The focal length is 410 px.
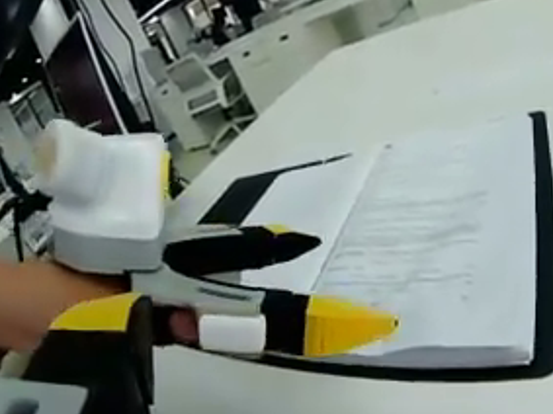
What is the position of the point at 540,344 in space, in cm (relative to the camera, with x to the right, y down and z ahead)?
(15.1, 9.2, 20.4)

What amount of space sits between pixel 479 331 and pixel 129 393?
0.670 feet

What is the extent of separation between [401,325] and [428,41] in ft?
2.466

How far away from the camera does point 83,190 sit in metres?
0.187

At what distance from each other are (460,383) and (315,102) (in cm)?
71.2

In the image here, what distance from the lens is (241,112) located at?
3431 millimetres

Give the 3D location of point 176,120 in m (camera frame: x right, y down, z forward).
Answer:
(-0.922, -0.749, 3.628)

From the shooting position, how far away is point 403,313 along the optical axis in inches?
10.92

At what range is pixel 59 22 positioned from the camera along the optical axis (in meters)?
3.834

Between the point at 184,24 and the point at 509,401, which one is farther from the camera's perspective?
the point at 184,24

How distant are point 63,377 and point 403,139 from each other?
472 millimetres

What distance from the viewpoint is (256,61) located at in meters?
2.841

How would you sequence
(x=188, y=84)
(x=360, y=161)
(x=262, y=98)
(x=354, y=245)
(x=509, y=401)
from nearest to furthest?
1. (x=509, y=401)
2. (x=354, y=245)
3. (x=360, y=161)
4. (x=262, y=98)
5. (x=188, y=84)

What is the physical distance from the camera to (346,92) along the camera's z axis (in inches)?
31.20

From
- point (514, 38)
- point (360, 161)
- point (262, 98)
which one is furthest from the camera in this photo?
point (262, 98)

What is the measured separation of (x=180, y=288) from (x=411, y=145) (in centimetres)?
35.2

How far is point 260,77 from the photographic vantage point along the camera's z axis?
9.469ft

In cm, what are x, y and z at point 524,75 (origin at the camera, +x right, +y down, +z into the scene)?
(33.8, -17.4, 47.1)

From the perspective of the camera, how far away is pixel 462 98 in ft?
1.690

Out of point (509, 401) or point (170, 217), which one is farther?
point (170, 217)

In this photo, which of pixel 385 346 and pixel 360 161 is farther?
pixel 360 161

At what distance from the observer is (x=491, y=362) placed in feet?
0.704

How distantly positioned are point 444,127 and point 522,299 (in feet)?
0.992
